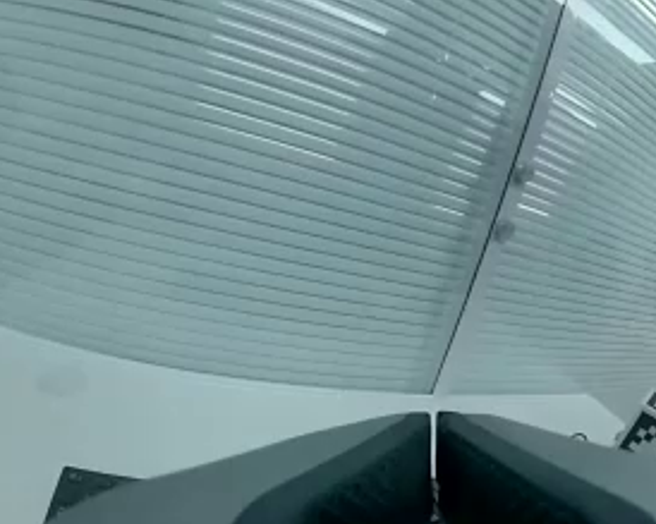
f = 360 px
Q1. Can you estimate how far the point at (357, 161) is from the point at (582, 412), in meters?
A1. 0.800 meters

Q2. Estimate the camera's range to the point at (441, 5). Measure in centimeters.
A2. 48.1 centimeters

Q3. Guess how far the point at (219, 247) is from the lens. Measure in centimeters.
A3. 57.2 centimeters

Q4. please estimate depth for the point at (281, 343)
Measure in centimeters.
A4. 63.6 centimeters

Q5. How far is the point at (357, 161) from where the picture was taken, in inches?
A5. 21.8 inches

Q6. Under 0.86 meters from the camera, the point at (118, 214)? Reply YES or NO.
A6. YES

